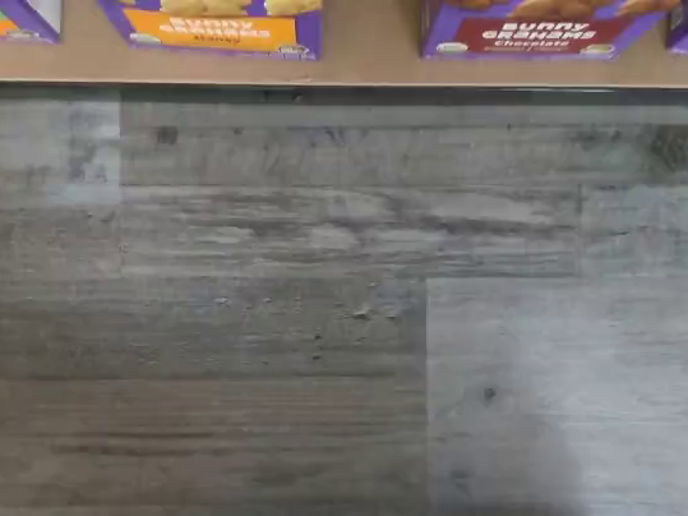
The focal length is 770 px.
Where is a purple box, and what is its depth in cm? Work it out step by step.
Pixel: (275, 28)
Endpoints: (118, 30), (322, 30)
Apparent span = 322 − 118 = 204 px
Real span ≈ 13.6 cm
Depth = focal length × real span / apparent span = 770 × 13.6 / 204 = 51.3 cm
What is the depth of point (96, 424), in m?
0.625
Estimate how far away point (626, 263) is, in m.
0.627
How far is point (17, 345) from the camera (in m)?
0.624
